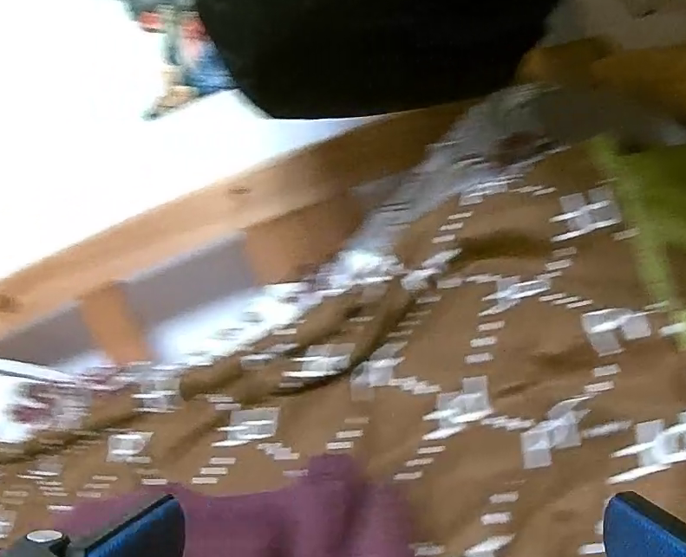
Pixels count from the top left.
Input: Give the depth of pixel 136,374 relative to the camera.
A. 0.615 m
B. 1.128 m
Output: A
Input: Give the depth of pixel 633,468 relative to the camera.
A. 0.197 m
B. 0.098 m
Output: A
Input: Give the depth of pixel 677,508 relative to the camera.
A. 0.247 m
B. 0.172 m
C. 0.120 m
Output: B
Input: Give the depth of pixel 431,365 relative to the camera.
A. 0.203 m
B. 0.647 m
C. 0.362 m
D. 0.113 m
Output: C
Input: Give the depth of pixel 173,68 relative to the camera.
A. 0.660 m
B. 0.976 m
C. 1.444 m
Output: A
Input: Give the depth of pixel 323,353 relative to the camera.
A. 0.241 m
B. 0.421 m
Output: B
